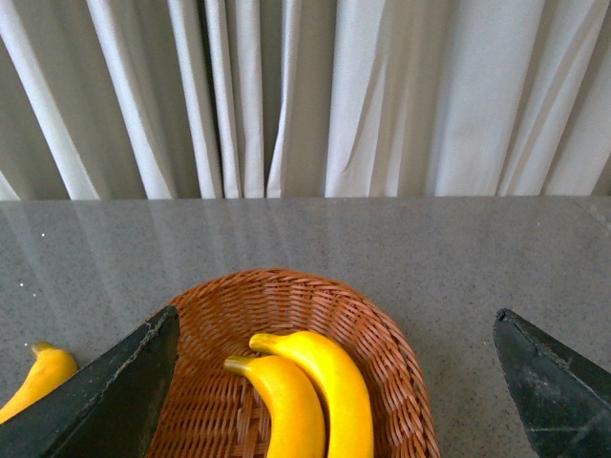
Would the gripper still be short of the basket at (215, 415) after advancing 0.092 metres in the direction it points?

yes

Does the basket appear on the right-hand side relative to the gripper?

no

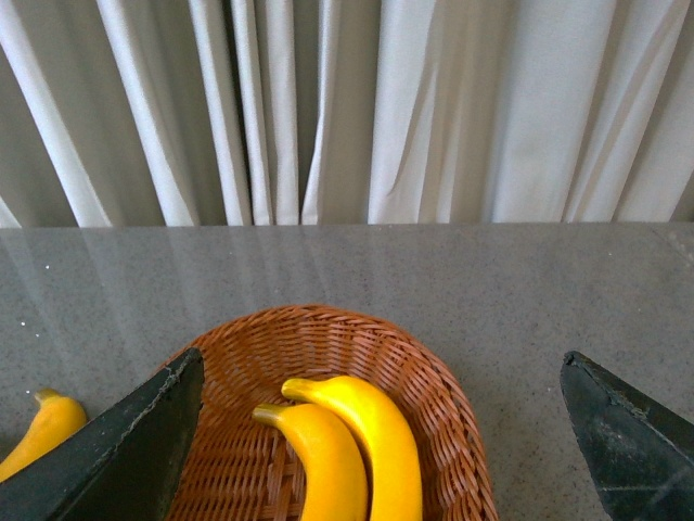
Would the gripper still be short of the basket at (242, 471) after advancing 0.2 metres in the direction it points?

no

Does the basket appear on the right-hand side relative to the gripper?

no

